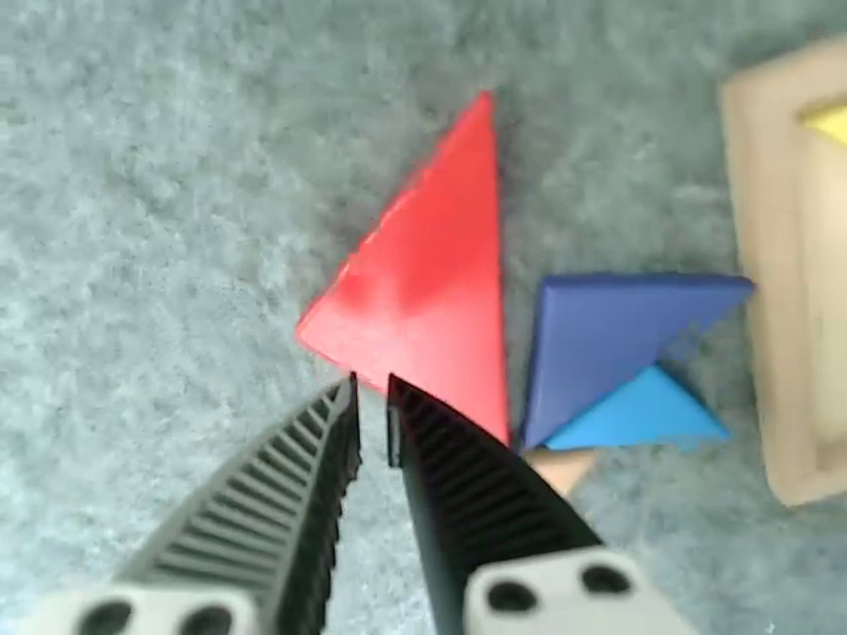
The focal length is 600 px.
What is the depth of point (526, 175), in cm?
13.0
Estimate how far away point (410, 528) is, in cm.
17.9
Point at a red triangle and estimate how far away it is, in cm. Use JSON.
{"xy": [410, 310], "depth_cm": 13.9}
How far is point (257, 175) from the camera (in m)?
0.13
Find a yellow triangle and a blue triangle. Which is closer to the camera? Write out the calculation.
Yellow triangle: at (830, 122), depth: about 11.8 cm
Blue triangle: at (604, 324), depth: about 13.9 cm
Comparison: 11.8 < 13.9
Closer: yellow triangle
